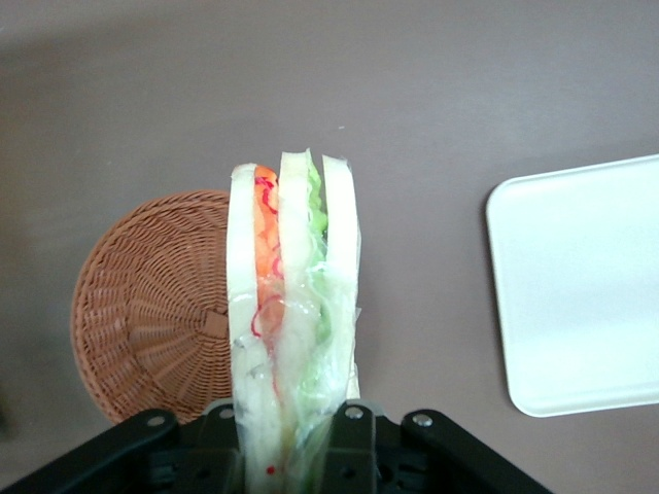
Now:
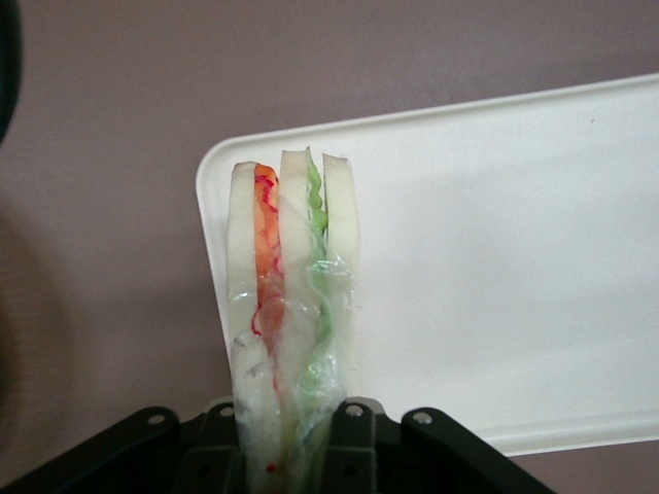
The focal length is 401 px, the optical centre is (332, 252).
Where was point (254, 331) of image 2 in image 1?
moved
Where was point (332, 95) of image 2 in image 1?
[577, 144]
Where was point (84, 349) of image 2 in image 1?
[390, 323]
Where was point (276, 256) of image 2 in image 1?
moved
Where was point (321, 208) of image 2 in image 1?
moved
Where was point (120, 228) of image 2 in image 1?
[423, 237]
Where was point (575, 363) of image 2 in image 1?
out of view
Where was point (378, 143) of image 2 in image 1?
[609, 176]
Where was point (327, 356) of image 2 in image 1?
moved
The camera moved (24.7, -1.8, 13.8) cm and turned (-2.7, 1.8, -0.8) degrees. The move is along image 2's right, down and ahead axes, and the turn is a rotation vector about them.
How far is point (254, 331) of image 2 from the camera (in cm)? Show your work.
In image 1: it moved, so can't triangulate
Estimated depth ≈ 12.8 cm
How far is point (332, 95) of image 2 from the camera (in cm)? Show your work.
In image 1: (577, 144)
Lens distortion: small
With the camera's turn undone = (577, 144) rotated by (2.7, -1.8, 0.8) degrees = (565, 129)
Parallax in x = 565 - 332 = 233 px
Pixels from centre = 565 - 332 = 233 px
Depth = (focal length × move right - pixels from centre × move ahead) / parallax = (401 × 24.7 - 233 × 13.8) / 233 = (9904.7 - 3215.4) / 233 = 6689.3 / 233 = 28.7 cm
